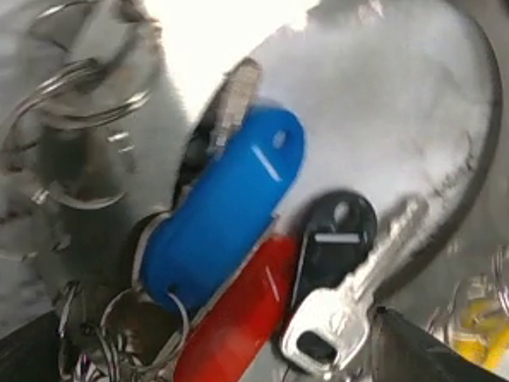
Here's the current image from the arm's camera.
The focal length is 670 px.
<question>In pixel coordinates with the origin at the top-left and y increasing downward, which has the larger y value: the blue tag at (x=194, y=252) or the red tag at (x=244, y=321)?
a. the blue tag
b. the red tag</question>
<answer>b</answer>
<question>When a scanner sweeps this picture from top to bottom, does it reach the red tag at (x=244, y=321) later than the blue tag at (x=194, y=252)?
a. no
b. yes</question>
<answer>b</answer>
